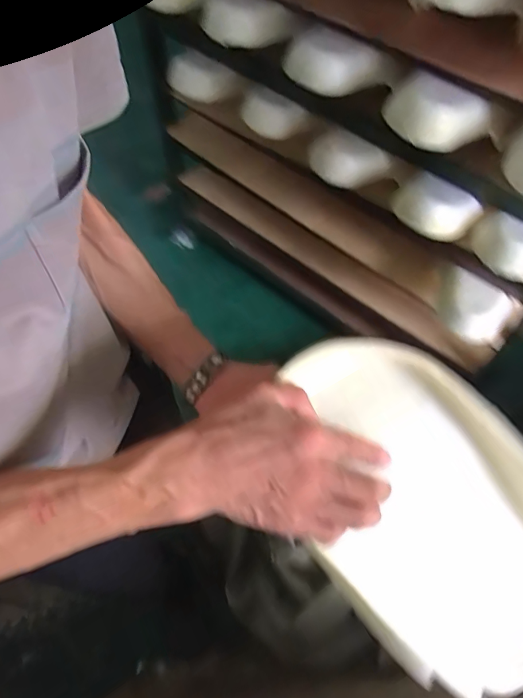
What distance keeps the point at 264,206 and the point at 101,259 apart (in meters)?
0.984

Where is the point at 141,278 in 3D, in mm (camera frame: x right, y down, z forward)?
(-124, -73, 469)

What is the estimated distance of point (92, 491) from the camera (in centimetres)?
28.7

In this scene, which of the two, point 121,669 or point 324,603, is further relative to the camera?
point 121,669

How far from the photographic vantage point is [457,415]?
37.3 cm

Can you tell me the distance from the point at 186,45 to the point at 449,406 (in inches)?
38.69

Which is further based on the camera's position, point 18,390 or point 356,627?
point 356,627

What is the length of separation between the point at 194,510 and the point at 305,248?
3.617 feet

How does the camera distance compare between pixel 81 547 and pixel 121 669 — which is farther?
pixel 121 669

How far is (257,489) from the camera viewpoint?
30.8 cm

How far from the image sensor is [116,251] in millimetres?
457

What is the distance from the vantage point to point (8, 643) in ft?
3.840

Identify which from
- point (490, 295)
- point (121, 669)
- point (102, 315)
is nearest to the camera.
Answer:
point (102, 315)

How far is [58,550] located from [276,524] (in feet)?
0.470

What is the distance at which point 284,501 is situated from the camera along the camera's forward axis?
308 millimetres

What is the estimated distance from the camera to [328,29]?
0.770m

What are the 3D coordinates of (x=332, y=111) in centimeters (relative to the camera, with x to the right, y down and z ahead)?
(15.0, -49.8, 95.0)

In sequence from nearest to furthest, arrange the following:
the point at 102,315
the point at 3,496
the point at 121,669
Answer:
the point at 3,496 → the point at 102,315 → the point at 121,669

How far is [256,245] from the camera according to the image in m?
1.524

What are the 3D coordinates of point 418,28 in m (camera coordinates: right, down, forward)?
(0.287, -0.582, 0.824)

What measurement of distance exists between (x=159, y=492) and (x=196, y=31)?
1.039 m

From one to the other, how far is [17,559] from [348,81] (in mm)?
817

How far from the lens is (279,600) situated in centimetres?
104.5
